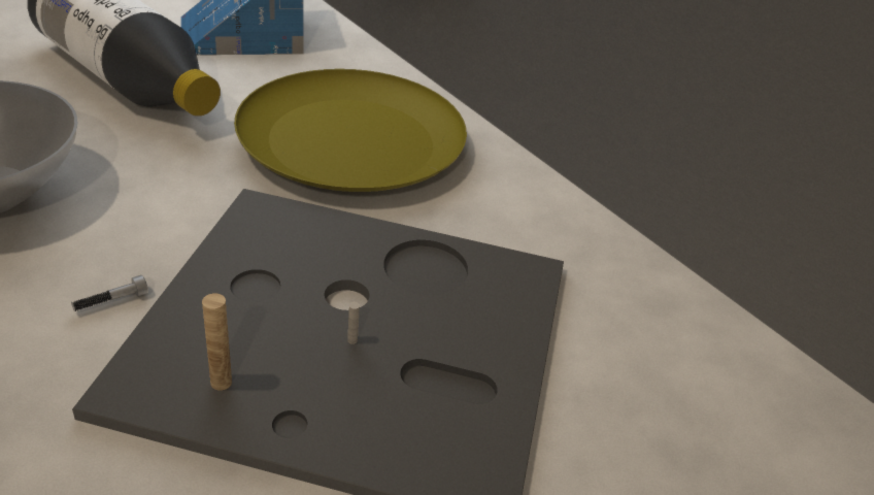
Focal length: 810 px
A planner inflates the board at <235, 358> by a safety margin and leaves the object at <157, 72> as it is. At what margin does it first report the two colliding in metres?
0.08
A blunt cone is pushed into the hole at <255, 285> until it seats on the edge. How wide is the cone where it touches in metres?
0.03
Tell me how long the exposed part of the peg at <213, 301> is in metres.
0.06
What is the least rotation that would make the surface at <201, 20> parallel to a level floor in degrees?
39
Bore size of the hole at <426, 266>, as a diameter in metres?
0.05
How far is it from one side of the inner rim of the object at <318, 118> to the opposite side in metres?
0.17
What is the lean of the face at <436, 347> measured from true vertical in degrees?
90
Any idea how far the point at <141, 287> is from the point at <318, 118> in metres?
0.22
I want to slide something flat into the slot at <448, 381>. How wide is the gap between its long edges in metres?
0.02
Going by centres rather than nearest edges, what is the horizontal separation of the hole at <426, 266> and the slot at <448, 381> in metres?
0.09
